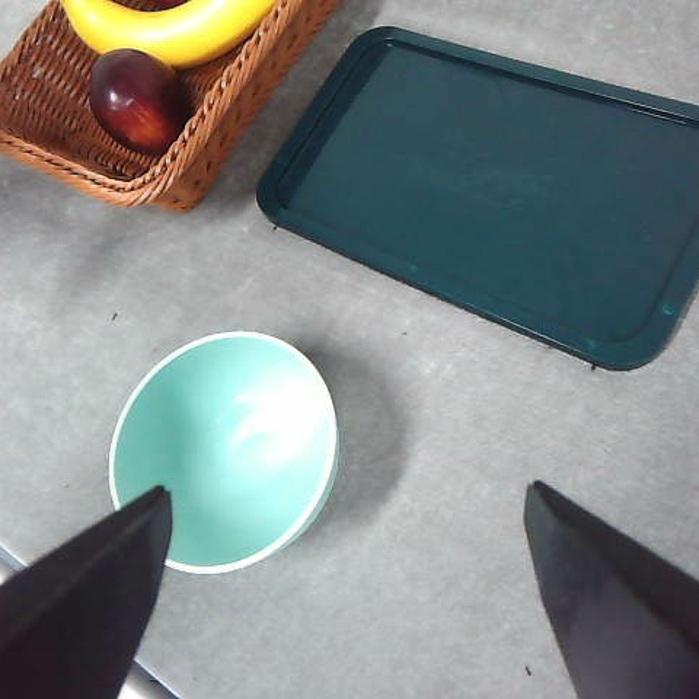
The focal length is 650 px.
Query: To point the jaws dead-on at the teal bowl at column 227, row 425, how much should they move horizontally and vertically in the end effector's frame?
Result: Go 2.8 in left and 4.2 in down.
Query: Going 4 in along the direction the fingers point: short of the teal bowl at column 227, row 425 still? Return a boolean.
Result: true
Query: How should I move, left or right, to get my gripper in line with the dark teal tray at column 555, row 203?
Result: My answer: right.
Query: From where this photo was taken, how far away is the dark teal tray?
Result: That's 14.8 in.
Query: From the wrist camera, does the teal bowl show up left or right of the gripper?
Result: From what I can see, left.
